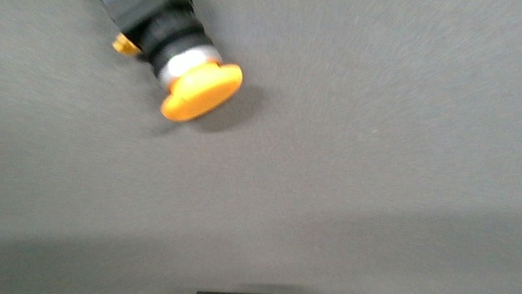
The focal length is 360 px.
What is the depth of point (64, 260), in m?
0.19
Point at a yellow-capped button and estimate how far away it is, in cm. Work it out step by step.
Pixel: (204, 87)
Opposite edges: (162, 113), (239, 67)
Span in pixels = √((239 - 162)² + (113 - 67)²) = 90 px
True span ≈ 3.7 cm
Distance = focal length · true span / span in pixels = 360 · 3.7 / 90 = 14.8 cm
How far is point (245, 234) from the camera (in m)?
0.18
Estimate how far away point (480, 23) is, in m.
0.17
